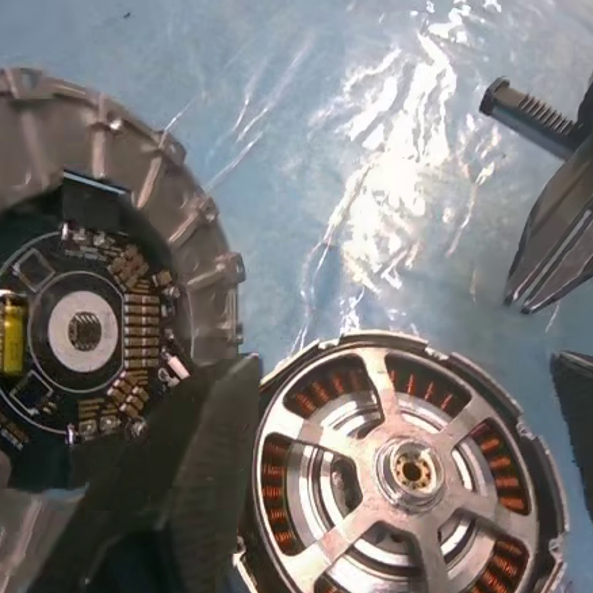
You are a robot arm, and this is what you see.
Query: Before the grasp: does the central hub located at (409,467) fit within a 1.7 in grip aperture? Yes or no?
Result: yes
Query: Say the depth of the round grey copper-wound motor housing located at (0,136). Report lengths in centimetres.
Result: approx. 8.7 cm
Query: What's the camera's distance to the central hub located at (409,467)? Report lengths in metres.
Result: approx. 0.141 m
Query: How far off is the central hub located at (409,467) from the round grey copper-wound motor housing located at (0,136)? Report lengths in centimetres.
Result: approx. 11.5 cm
